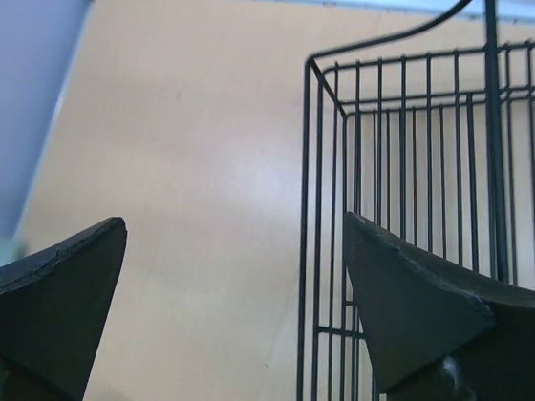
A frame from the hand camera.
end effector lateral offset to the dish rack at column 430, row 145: right by 195 millimeters
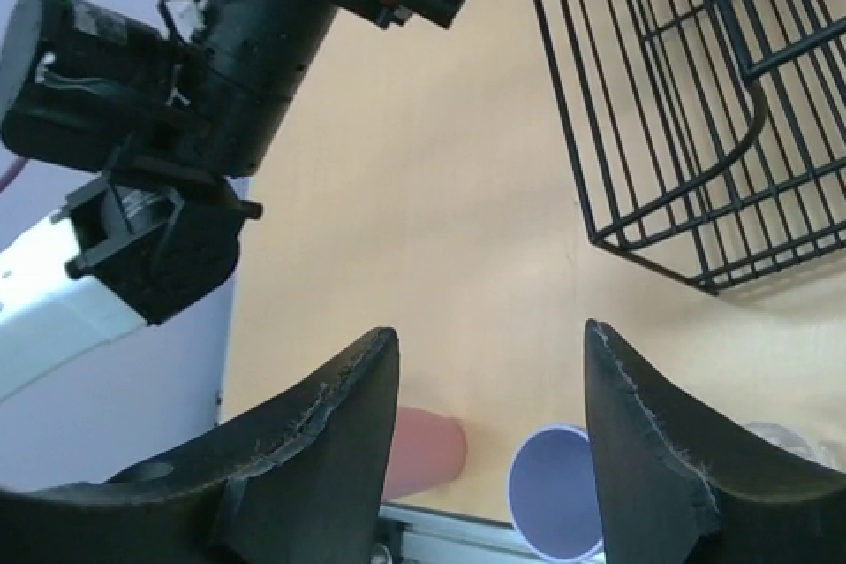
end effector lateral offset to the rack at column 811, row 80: right by 208 millimeters
